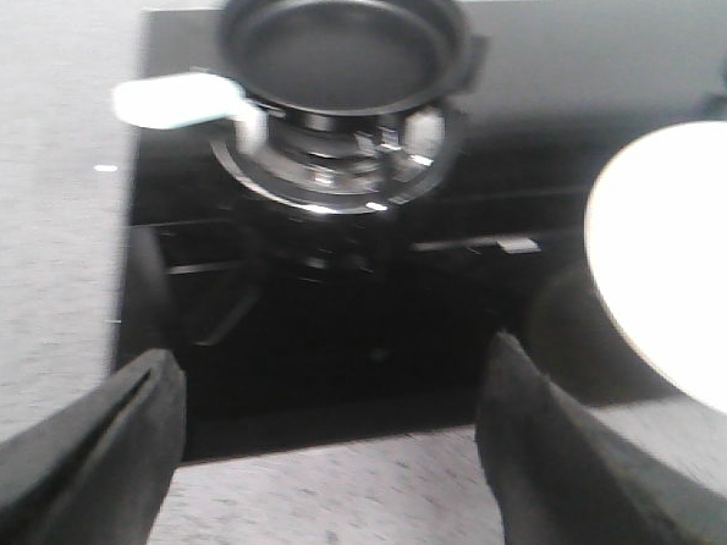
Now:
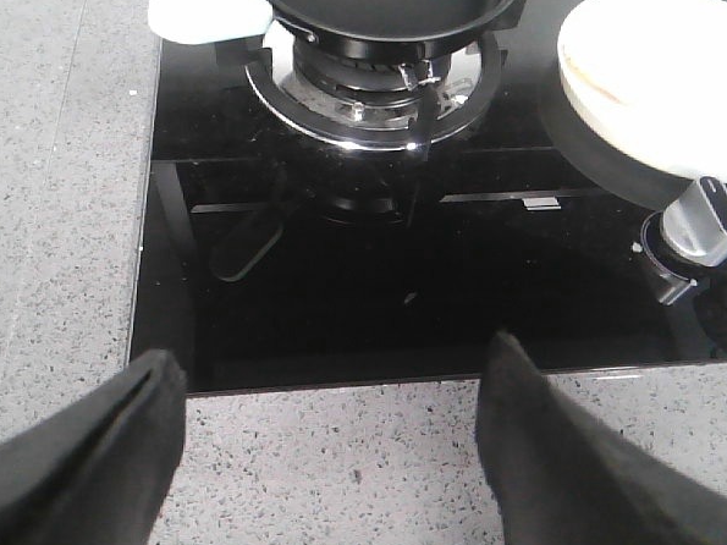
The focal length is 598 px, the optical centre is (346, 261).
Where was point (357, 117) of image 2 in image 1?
[325, 183]
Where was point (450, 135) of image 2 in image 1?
[416, 196]
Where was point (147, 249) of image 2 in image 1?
[126, 321]
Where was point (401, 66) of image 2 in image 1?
[363, 137]
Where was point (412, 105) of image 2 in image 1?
[378, 170]
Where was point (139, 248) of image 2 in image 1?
[116, 321]
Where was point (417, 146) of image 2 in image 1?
[383, 208]
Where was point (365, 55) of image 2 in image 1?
[329, 128]
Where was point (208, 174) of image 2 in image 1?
[179, 243]
